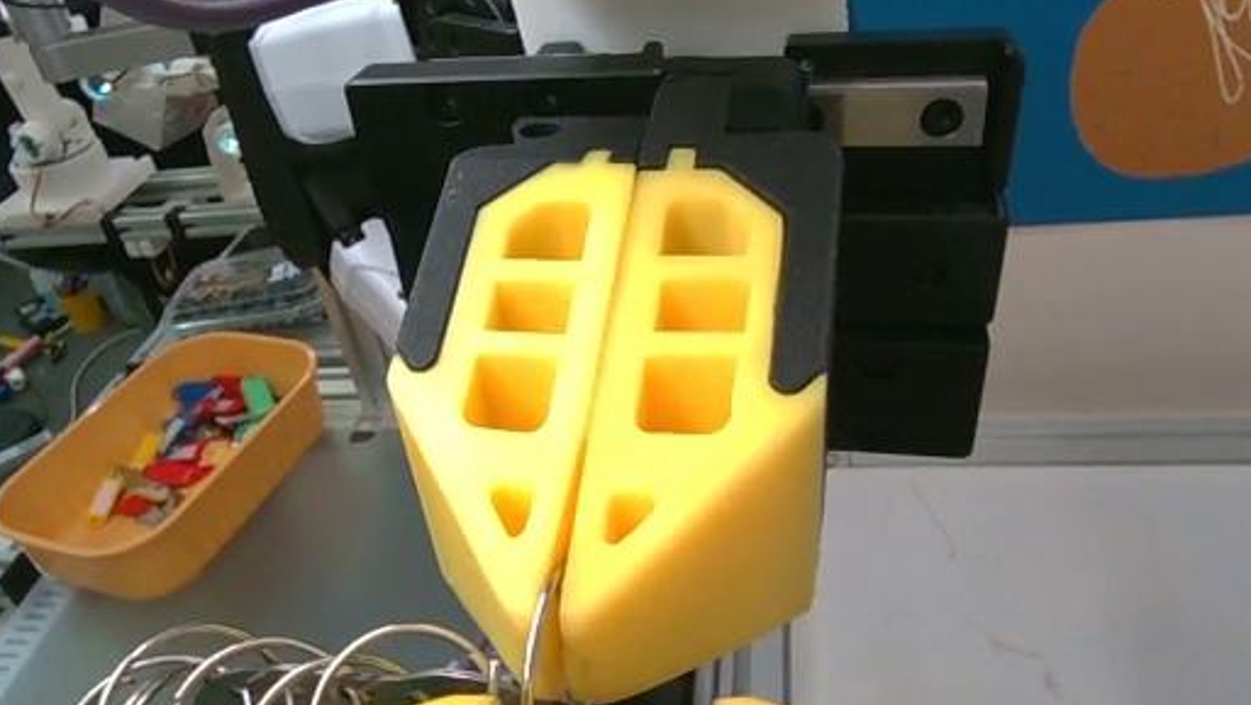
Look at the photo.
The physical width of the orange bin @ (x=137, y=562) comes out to 10 inches.
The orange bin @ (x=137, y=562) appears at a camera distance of 25 inches.
